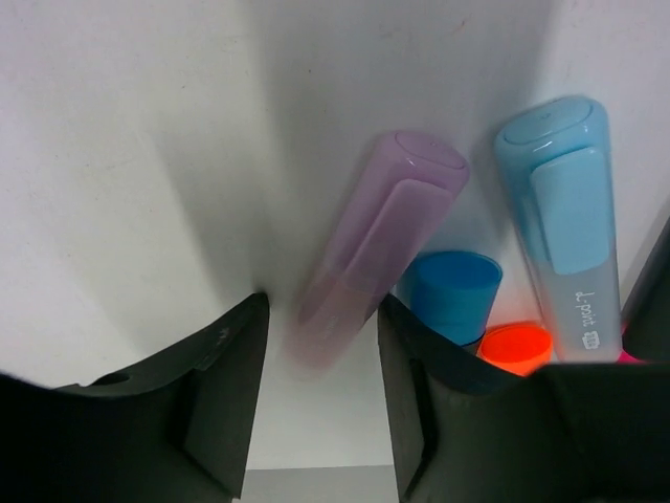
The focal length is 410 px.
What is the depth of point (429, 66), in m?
0.088
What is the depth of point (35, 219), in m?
0.122
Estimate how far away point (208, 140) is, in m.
0.102
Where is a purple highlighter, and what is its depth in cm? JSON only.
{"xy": [415, 175], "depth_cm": 10.1}
